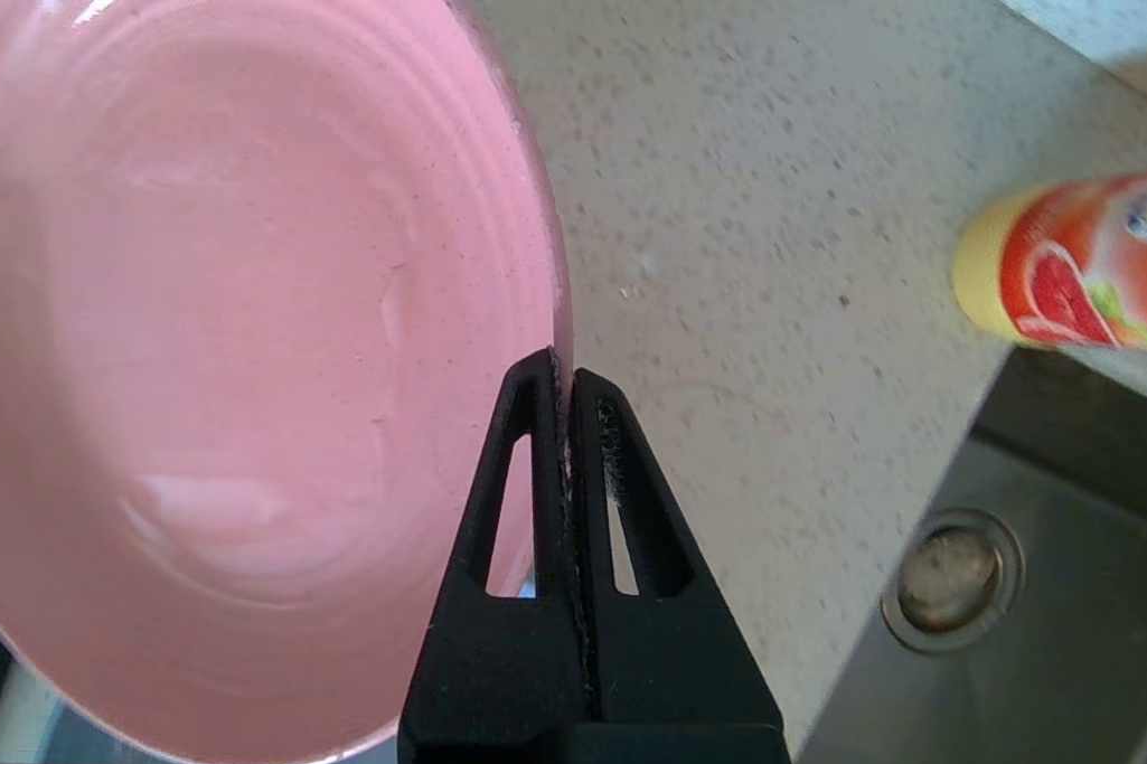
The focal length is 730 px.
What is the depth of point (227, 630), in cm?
18.2
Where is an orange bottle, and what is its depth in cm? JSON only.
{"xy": [1089, 269], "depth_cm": 21.4}
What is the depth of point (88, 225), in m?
0.19
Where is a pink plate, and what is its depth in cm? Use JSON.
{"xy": [203, 380], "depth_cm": 19.1}
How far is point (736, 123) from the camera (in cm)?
23.3
